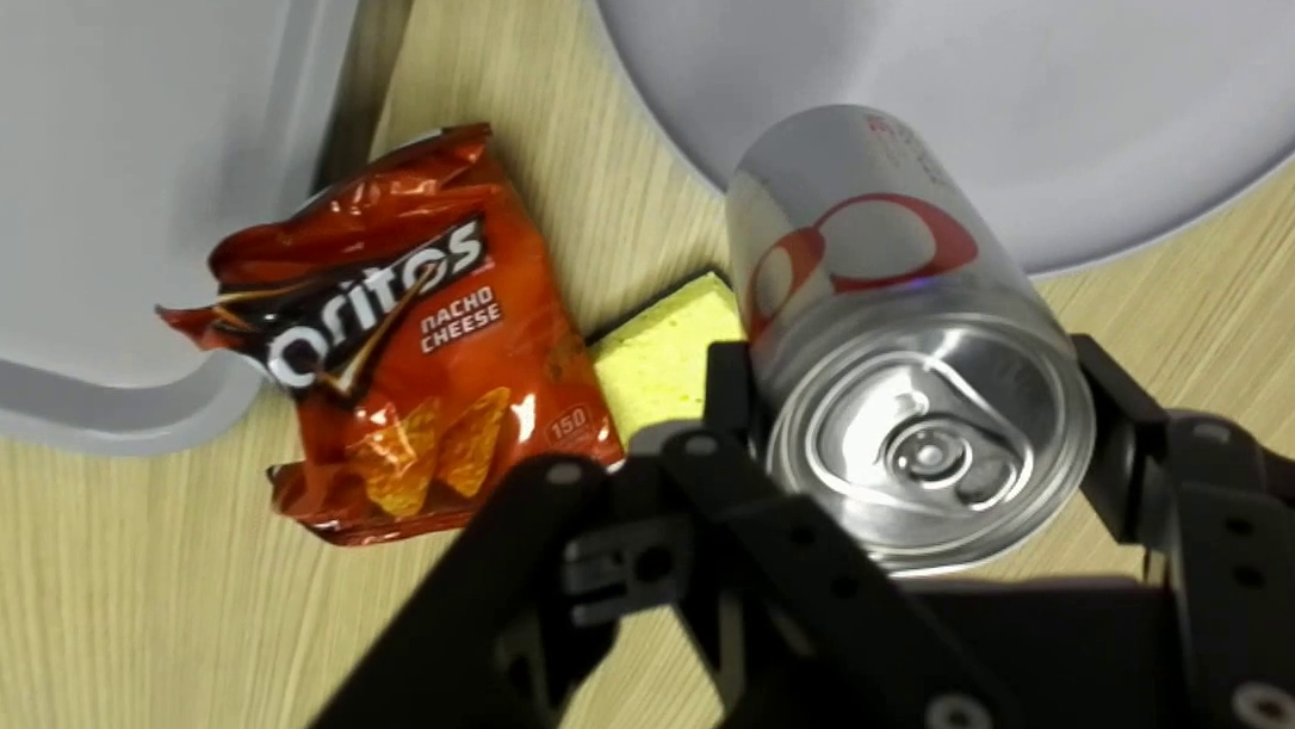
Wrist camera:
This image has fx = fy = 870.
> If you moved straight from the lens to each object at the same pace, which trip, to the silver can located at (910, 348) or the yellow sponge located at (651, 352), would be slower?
the yellow sponge
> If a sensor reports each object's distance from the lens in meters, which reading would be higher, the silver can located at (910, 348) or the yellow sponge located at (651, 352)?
the yellow sponge
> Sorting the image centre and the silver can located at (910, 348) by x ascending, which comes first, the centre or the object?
the centre
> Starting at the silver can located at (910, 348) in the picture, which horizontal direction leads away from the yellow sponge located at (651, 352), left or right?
right
